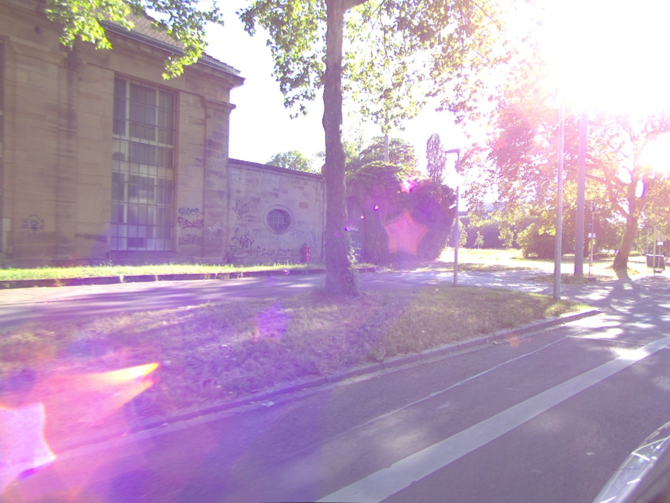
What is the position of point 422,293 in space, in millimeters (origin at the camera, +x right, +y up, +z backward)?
(2335, -1076, -11368)

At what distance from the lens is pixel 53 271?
10.6m

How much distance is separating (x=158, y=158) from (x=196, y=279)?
6.11m

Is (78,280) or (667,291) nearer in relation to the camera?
(78,280)

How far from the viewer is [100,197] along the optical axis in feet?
46.4

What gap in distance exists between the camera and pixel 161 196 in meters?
16.1

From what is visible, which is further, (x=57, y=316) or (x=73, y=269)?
(x=73, y=269)

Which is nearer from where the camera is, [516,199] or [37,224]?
[37,224]

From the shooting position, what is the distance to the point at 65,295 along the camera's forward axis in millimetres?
9032

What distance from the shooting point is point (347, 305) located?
27.8 ft

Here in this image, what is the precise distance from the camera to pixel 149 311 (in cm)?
737

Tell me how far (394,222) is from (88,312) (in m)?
20.4

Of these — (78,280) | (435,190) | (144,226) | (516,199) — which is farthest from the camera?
(516,199)

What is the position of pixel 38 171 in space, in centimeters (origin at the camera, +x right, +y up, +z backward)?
(-934, 243, -1254)

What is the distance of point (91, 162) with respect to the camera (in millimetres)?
13870

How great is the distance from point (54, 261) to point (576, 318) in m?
15.2

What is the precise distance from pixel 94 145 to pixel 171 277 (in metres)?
5.61

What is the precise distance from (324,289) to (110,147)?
10.2m

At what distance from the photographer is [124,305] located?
8413 millimetres

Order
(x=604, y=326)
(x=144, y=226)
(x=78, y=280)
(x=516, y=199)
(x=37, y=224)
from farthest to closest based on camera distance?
(x=516, y=199), (x=144, y=226), (x=37, y=224), (x=78, y=280), (x=604, y=326)

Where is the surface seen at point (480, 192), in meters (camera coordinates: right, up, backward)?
(11.63, 4.56, -33.95)

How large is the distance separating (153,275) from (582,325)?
1109cm

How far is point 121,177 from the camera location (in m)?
14.9
